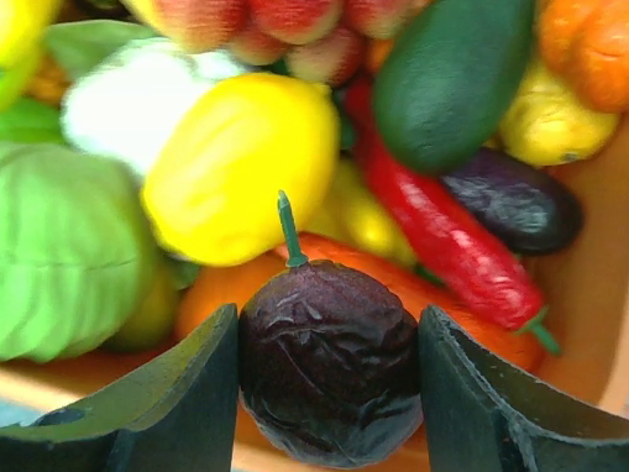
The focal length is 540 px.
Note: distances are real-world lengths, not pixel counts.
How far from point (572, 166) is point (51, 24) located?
0.244 metres

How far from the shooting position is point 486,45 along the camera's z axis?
198mm

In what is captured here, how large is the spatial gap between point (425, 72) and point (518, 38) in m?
0.039

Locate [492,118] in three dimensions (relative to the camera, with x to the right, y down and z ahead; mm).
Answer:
(68, -45, 203)

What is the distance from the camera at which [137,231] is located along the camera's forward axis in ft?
0.719

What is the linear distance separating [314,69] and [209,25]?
57mm

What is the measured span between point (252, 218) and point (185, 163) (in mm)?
31

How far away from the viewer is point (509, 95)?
0.203 meters

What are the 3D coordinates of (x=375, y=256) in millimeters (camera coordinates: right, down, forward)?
(28, 10, 248)

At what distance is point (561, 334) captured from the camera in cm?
23.1

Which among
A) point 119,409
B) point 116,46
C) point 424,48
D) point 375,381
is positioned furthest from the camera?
point 116,46

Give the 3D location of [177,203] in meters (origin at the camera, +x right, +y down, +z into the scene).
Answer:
(-0.050, -0.012, 0.199)

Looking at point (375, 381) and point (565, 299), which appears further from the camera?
point (565, 299)

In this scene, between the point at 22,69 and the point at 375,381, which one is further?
the point at 22,69

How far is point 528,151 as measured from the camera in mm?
241

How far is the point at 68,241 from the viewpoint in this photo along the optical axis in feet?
0.650

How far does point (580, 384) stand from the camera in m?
0.202

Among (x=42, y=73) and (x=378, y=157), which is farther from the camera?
(x=42, y=73)

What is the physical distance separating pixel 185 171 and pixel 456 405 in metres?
0.146

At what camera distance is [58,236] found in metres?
0.197

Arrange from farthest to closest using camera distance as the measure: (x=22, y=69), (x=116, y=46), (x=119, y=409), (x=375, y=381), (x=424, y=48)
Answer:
(x=116, y=46) → (x=22, y=69) → (x=424, y=48) → (x=375, y=381) → (x=119, y=409)

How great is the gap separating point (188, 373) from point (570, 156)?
20.8 centimetres

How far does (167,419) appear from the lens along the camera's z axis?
0.239ft
